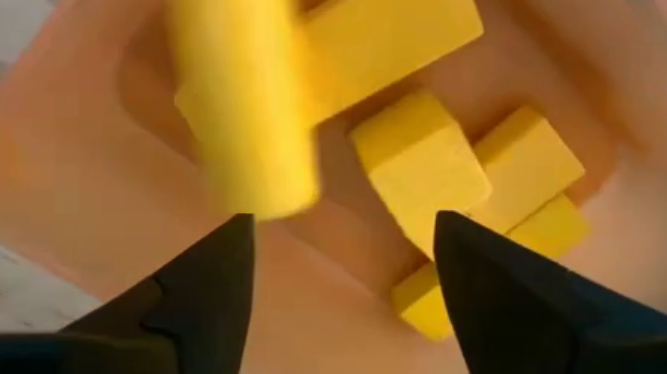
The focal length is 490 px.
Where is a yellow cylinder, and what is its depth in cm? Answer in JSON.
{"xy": [232, 5], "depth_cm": 11.8}
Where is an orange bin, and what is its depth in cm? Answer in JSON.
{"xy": [81, 190], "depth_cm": 17.7}
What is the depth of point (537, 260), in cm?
7.9
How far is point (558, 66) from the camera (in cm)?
16.2
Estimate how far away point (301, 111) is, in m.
0.14
